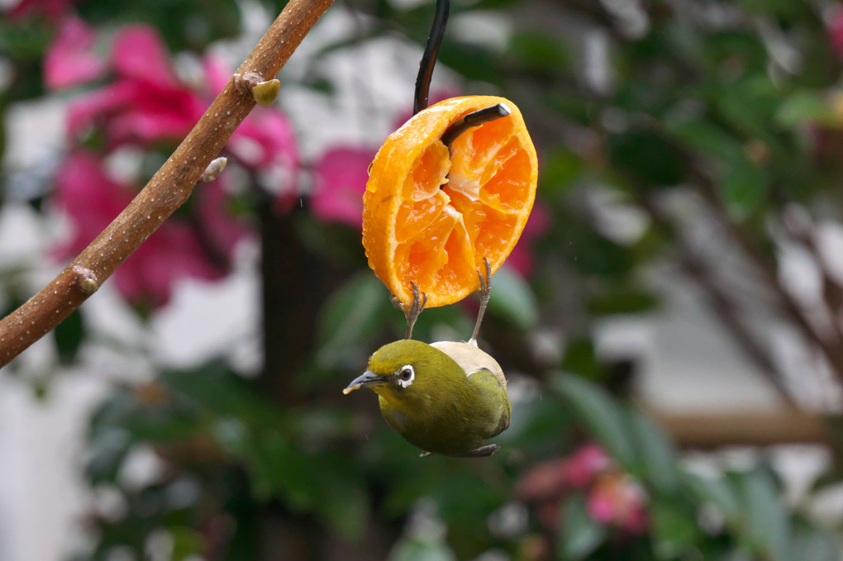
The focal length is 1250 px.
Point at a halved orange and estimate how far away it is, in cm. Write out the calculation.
Position in the image: (448, 201)
Opposite edges: (395, 295), (505, 99)
Span in the image = √((505 − 395)² + (295 − 99)²) = 225 px
True span ≈ 6.6 cm
Depth = focal length × true span ÷ span in the image = 1250 × 6.6 ÷ 225 = 36.7 cm
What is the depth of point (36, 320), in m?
0.337
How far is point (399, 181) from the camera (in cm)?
34.3
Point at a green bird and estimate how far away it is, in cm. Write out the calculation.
Position in the image: (440, 390)
Opposite edges: (385, 344), (498, 445)
Span in the image = √((498 − 385)² + (445 − 344)²) = 152 px
True span ≈ 4.0 cm
Depth = focal length × true span ÷ span in the image = 1250 × 4.0 ÷ 152 = 32.9 cm
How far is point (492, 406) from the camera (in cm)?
33.8
